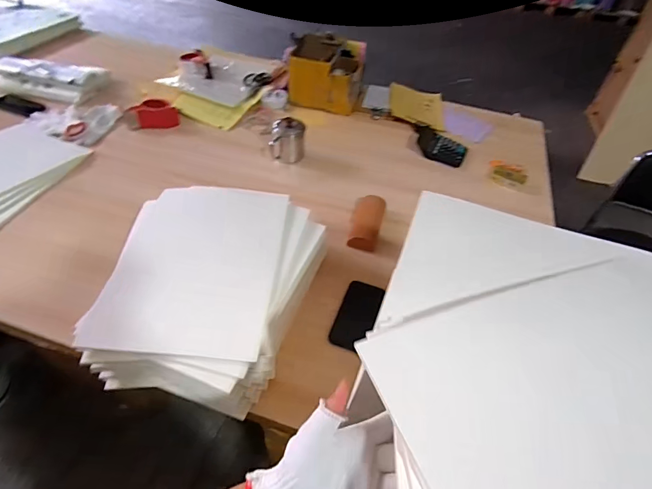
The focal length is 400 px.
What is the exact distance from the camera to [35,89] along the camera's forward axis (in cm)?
128.9

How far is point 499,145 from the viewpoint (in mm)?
1245

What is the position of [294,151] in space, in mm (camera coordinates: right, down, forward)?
(-86, -260, 1108)

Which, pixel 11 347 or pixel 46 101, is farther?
pixel 11 347

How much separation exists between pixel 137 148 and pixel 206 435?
3.368 feet

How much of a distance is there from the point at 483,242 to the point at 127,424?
57.98 inches

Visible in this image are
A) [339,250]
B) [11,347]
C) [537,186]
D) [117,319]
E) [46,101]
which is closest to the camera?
[117,319]

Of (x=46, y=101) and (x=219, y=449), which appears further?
(x=219, y=449)

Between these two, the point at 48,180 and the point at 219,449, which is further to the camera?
the point at 219,449

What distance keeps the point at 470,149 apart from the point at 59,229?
1.15 meters

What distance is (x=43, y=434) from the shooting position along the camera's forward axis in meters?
1.45

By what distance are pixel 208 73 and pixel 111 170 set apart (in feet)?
1.81

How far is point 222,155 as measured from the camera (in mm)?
1175

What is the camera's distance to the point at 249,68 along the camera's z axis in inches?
57.94

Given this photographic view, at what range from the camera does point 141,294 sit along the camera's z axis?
651 millimetres

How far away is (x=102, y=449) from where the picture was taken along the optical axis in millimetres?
1401

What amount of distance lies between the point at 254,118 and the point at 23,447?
4.623 ft

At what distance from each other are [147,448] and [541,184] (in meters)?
1.54

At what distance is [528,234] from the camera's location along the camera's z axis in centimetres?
49.7

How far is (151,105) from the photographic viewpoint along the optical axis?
1.20m

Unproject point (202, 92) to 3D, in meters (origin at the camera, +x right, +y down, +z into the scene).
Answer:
(-0.411, -0.508, 1.323)

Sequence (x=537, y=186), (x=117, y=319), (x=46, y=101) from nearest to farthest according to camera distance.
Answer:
1. (x=117, y=319)
2. (x=537, y=186)
3. (x=46, y=101)

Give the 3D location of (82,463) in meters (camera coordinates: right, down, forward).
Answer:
(-0.838, 0.754, 1.369)
